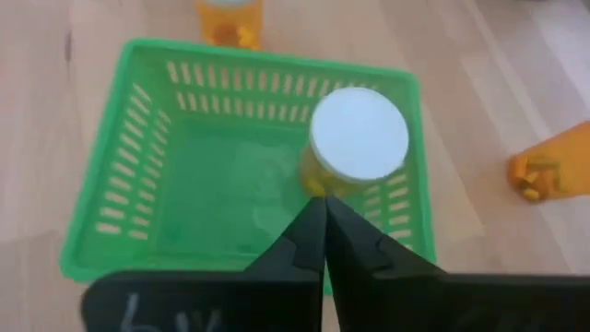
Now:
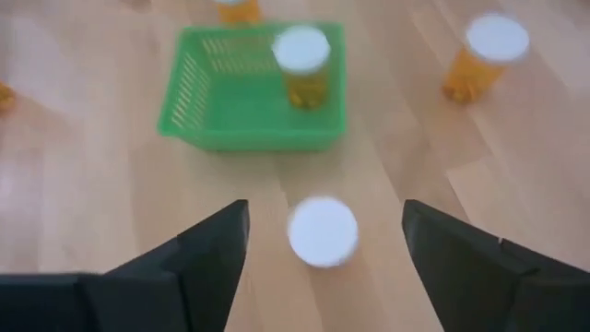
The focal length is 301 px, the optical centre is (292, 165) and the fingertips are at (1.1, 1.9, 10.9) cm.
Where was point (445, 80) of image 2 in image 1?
[514, 167]
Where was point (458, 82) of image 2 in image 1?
[532, 174]
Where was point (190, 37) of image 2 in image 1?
[146, 53]
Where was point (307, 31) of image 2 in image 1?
[369, 97]
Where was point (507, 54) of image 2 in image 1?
out of view
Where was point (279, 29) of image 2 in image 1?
[309, 69]
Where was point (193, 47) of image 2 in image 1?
[149, 71]
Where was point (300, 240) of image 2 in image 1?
out of view
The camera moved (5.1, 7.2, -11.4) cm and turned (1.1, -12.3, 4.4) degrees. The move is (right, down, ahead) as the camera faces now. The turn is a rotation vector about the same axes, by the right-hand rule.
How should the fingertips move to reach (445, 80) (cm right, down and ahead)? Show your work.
Match in image 1: (514, 167)
Lens distortion: small
Corrected for the turn = (514, 167) rotated by (-1.1, 12.3, -4.4) degrees = (634, 150)
Disparity in x = 634 - 445 = 189 px
Pixels from centre = 634 - 292 = 342 px
Depth = (focal length * move right - pixels from centre * move ahead) / disparity = (301 * 5.1 - 342 * (-11.4)) / 189 = (1535.1 - (-3898.8)) / 189 = 5433.9 / 189 = 28.8 cm
Right of the camera ~ 14.8 cm
Down from the camera ~ -8.2 cm
Offset = (right, down, depth) - fingertips = (14.8, -8.2, 28.8) - (1.1, 1.9, 10.9) = (13.7, -10.1, 17.9) cm
Would the fingertips close on that exact spot? no
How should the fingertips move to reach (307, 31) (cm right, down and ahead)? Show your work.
Match in image 1: (369, 97)
Lens distortion: small
Corrected for the turn = (369, 97) rotated by (-1.1, 12.3, -4.4) degrees = (437, 89)
Disparity in x = 437 - 307 = 130 px
Pixels from centre = 437 - 292 = 145 px
Depth = (focal length * move right - pixels from centre * move ahead) / disparity = (301 * 5.1 - 145 * (-11.4)) / 130 = (1535.1 - (-1653)) / 130 = 3188.1 / 130 = 24.5 cm
Right of the camera = (x - centre x) * depth / focal length = (307 - 292) * 24.5 / 301 = 1.2 cm
Down from the camera = (y - centre y) * depth / focal length = (31 - 165) * 24.5 / 301 = -10.9 cm
Offset = (right, down, depth) - fingertips = (1.2, -10.9, 24.5) - (1.1, 1.9, 10.9) = (0.1, -12.8, 13.6) cm
Would the fingertips close on that exact spot? no
